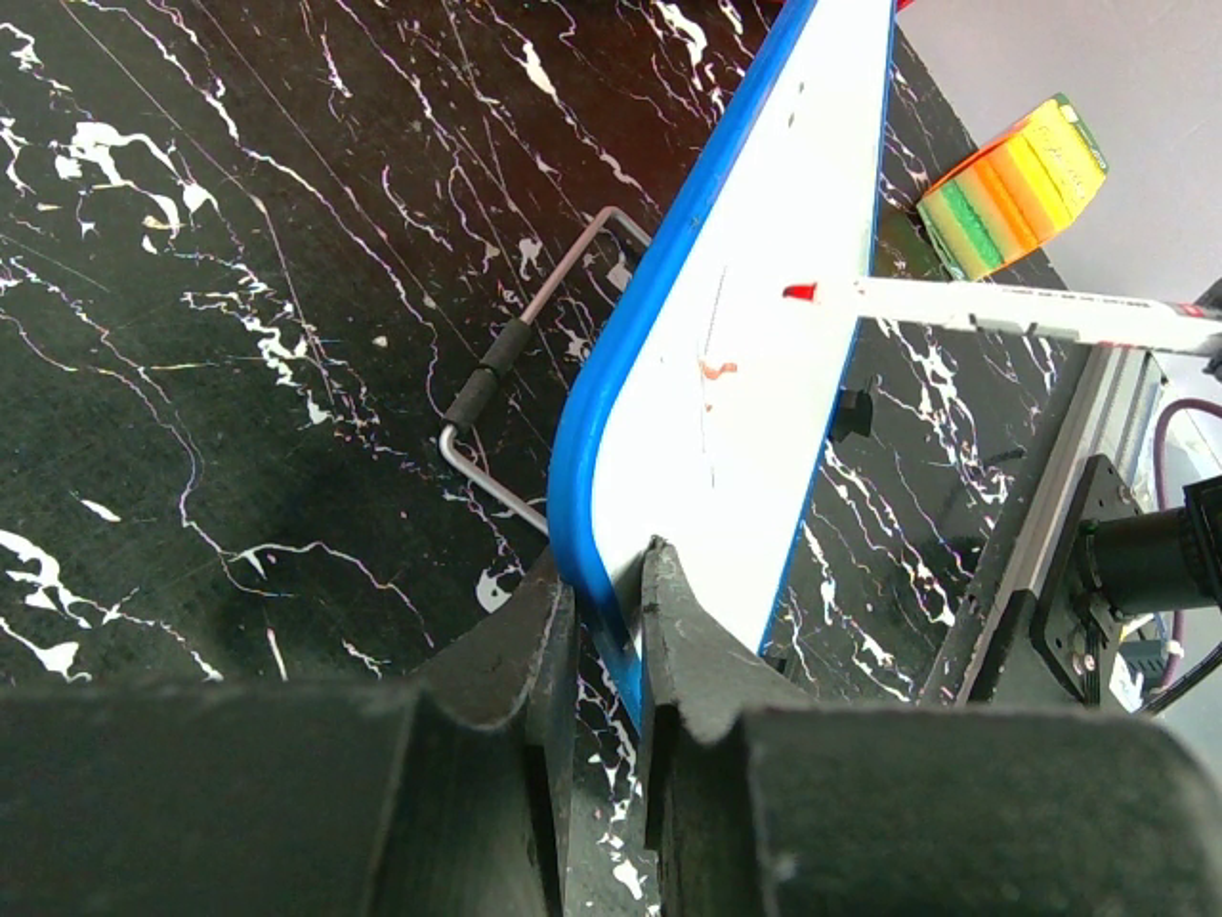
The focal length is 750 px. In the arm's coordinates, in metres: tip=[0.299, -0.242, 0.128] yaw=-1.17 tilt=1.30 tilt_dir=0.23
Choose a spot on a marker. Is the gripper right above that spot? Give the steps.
Marker: pixel (965, 306)
Spot straight below the gripper: (604, 562)
Error right in the image ~ 0.056 m
Error up in the image ~ 0.052 m
Image right, in the arm's axes = (cos(yaw), sin(yaw)) = (cos(-1.17), sin(-1.17)) = (0.390, -0.921)
Image up, in the arm's axes = (-sin(yaw), cos(yaw)) = (0.921, 0.390)
Move = error right * image right + error up * image up = 0.056 * (0.390, -0.921) + 0.052 * (0.921, 0.390) = (0.070, -0.031) m
Target = tip + move = (0.299, -0.242) + (0.070, -0.031) = (0.369, -0.273) m
Length of the move = sqrt(0.070**2 + (-0.031)**2) = 0.077 m
Lined up (within 0.02 m)? 0.077 >= 0.02, so no
